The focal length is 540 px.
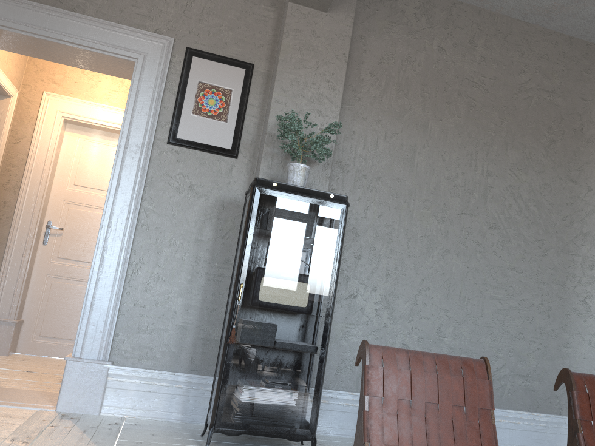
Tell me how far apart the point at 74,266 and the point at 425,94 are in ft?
11.6

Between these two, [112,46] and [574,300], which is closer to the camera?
[112,46]

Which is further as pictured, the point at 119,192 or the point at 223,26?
the point at 223,26

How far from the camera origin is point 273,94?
351 cm

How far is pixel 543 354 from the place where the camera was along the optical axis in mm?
3937

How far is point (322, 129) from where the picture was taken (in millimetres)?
3552

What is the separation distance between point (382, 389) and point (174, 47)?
271 centimetres

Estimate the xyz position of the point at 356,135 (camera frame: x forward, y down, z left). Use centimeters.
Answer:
(381, -63, -42)

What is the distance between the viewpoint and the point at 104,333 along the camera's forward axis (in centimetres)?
329

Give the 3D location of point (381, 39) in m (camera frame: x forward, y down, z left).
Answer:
(3.94, -1.35, -0.62)

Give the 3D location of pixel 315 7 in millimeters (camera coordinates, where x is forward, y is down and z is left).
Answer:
(3610, -1446, -121)

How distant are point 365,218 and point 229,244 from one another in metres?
0.97

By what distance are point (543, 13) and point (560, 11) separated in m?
0.12

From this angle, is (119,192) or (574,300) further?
(574,300)

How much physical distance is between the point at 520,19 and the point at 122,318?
3.72m

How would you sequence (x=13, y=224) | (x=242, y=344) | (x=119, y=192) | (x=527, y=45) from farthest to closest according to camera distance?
1. (x=13, y=224)
2. (x=527, y=45)
3. (x=119, y=192)
4. (x=242, y=344)

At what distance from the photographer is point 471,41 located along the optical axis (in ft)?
13.5

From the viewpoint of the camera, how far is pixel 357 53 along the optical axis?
153 inches

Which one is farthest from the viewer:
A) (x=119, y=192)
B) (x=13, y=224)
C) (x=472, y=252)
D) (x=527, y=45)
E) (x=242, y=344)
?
(x=13, y=224)

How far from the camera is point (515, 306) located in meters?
3.93

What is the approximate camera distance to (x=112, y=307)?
3.32 metres

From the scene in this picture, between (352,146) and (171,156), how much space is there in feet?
4.06

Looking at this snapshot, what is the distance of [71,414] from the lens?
3140 mm
